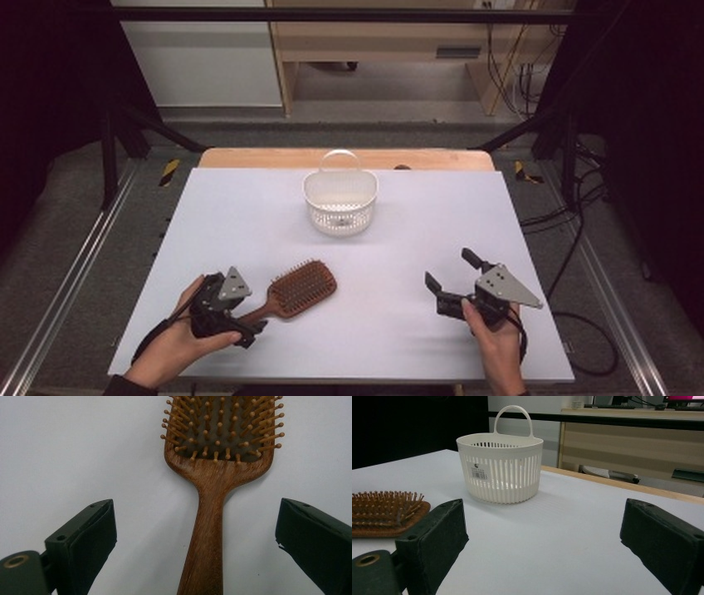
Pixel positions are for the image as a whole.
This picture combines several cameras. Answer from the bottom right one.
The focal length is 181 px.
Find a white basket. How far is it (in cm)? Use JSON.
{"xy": [500, 472], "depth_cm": 28.8}
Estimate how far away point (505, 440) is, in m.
0.377
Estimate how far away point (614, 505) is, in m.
0.321
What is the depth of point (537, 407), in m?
1.436
